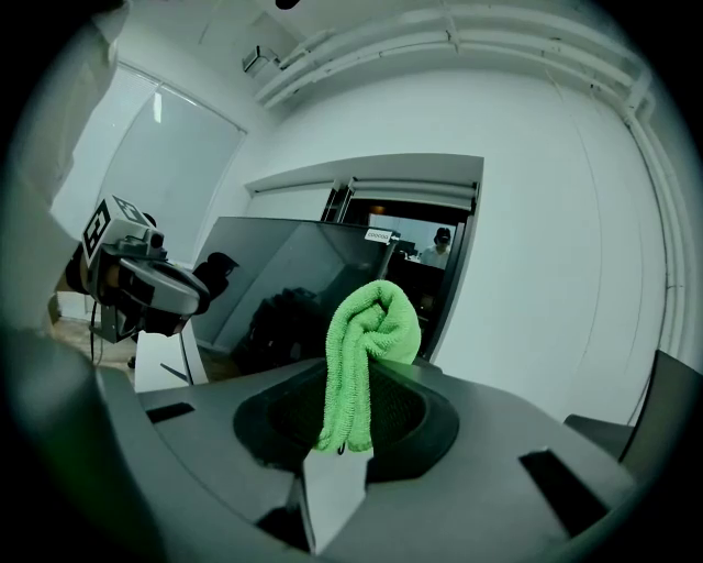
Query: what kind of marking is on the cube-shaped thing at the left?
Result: it has a black and white square marker pattern, like a fiducial tag.
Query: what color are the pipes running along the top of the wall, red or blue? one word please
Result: white
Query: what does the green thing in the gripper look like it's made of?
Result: it looks like soft, fuzzy terry or microfiber fabric.
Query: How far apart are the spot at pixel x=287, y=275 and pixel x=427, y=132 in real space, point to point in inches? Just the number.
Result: 36.1
